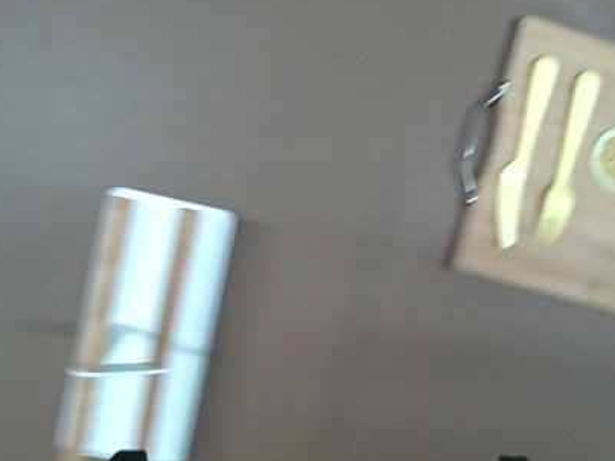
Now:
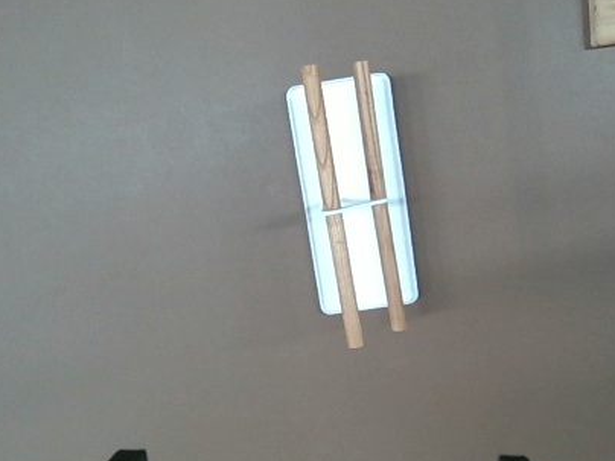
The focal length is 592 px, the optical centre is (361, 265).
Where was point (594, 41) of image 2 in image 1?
[454, 265]
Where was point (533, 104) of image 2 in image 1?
[375, 301]
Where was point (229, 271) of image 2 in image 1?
out of view
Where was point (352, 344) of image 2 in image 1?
out of view
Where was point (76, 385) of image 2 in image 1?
out of view
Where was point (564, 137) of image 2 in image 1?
[393, 346]
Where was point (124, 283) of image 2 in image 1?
out of view
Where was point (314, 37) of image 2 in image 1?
[167, 142]
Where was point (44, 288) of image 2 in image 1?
out of view
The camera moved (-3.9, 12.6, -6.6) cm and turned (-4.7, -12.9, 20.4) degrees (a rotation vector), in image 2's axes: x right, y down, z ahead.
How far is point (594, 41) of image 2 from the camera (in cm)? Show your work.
Match in image 1: (454, 265)
Lens distortion: small
With the camera's turn undone = (454, 265) rotated by (4.7, 12.9, -20.4) degrees = (581, 156)
Parallax in y = 156 - 41 = 115 px
Pixels from centre = 156 - 265 = -109 px
Depth = (focal length × move down - pixels from centre × move ahead) / parallax = (592 × 12.6 - (-109) × (-6.6)) / 115 = (7459.2 - 719.4) / 115 = 6739.8 / 115 = 58.6 cm
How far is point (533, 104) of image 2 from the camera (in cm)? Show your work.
Match in image 1: (375, 301)
Lens distortion: small
With the camera's turn undone = (375, 301) rotated by (4.7, 12.9, -20.4) degrees = (512, 222)
Parallax in y = 222 - 104 = 118 px
Pixels from centre = 222 - 265 = -43 px
Depth = (focal length × move down - pixels from centre × move ahead) / parallax = (592 × 12.6 - (-43) × (-6.6)) / 118 = (7459.2 - 283.8) / 118 = 7175.4 / 118 = 60.8 cm
